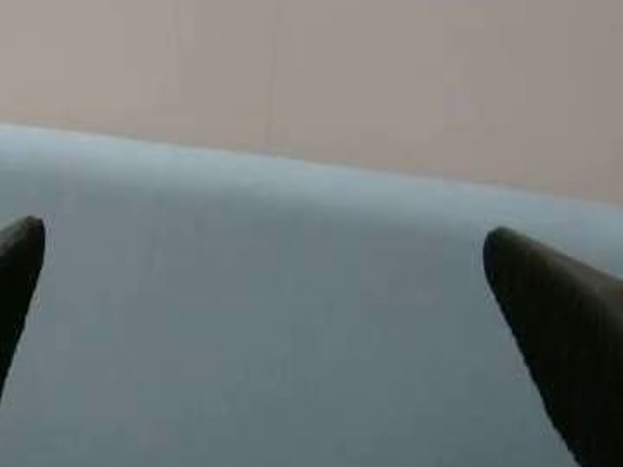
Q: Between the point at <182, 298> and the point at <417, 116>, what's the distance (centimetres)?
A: Close to 40.3 cm.
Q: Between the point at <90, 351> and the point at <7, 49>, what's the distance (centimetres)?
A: Close to 36.1 cm.
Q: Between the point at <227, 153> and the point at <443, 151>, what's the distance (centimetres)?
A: Close to 33.1 cm.
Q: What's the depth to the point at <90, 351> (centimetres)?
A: It's about 71.2 cm away.
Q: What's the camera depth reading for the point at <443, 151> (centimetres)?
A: Its depth is about 88.2 cm.
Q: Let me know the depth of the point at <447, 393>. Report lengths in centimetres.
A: 78.4 cm, roughly.
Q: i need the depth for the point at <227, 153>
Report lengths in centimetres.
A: The depth is 76.1 cm.
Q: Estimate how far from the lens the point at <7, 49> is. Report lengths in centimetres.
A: Maybe 76.7 cm.
